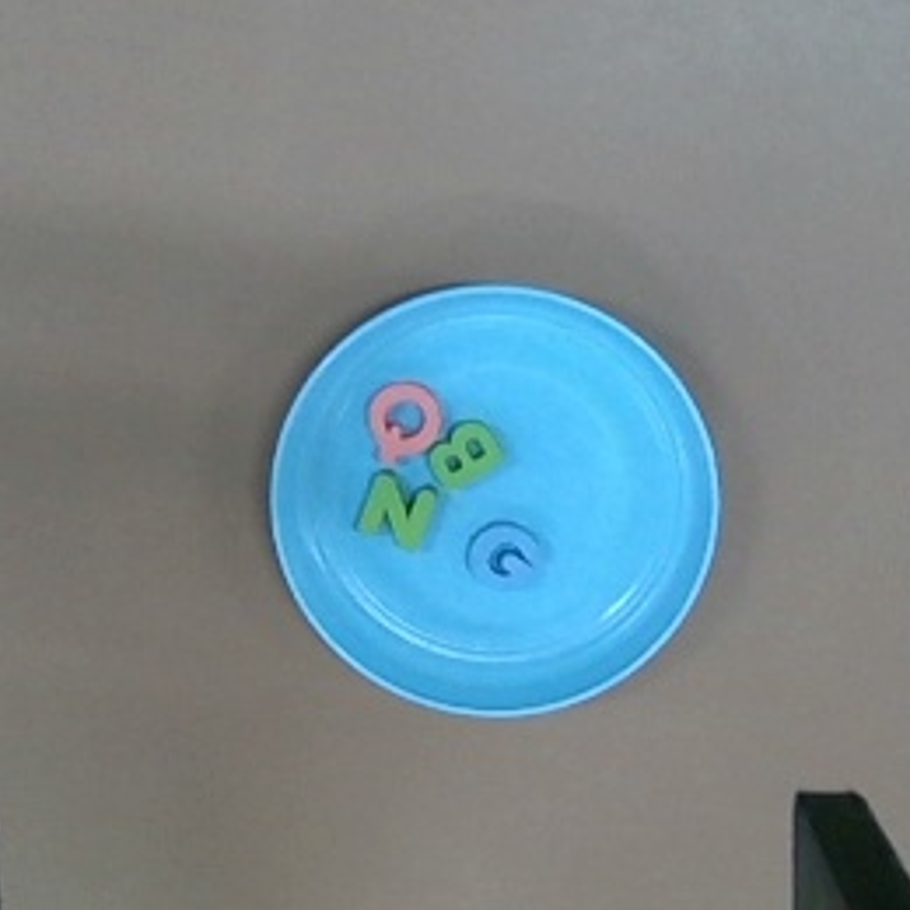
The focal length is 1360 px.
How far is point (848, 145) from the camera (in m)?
0.59
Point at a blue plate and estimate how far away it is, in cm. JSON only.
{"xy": [600, 603], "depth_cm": 62.2}
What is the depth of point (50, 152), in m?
0.60
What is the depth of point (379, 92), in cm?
59.5
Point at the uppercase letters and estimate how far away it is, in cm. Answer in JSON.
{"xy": [407, 509], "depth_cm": 61.4}
